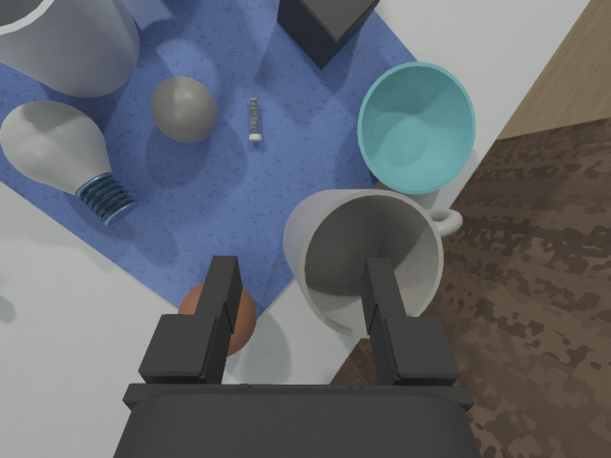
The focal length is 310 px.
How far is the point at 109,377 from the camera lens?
24.9 cm

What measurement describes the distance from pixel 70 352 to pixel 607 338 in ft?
1.846

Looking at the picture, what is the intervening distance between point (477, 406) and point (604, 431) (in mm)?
148

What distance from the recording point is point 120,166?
0.229 m

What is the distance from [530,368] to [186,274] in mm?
465

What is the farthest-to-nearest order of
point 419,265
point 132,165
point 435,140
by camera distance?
point 435,140, point 132,165, point 419,265

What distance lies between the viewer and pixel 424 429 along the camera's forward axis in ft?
0.265

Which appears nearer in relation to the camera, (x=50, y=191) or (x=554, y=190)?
(x=50, y=191)

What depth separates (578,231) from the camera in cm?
47.4

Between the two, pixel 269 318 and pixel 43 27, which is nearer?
pixel 43 27

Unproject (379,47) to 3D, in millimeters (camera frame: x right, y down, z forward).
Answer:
(60, -148, 251)

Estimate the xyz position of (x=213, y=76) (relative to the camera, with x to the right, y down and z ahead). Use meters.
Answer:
(-0.070, -0.115, 0.232)

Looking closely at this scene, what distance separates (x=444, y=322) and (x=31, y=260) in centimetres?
61.7

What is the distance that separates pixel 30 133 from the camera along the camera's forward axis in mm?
171

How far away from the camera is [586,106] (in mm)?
1147

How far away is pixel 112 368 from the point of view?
24.9 cm

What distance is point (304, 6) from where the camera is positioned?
0.633 ft
